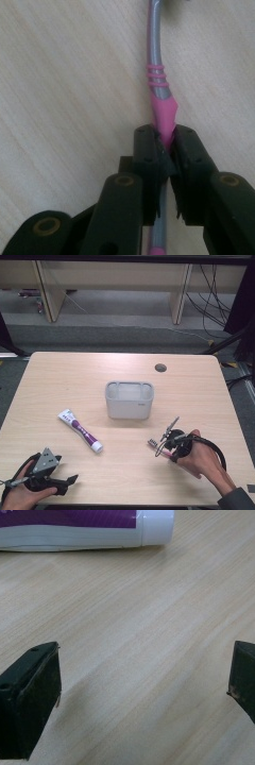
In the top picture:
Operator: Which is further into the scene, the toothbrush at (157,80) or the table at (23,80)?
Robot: the table
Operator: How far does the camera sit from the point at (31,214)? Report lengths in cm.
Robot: 13.4 cm
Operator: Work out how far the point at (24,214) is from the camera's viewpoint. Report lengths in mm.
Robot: 134 mm
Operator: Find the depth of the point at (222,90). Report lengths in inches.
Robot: 4.7 in
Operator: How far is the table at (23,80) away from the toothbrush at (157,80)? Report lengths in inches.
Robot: 2.9 in
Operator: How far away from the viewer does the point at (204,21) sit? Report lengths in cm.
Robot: 11.6 cm
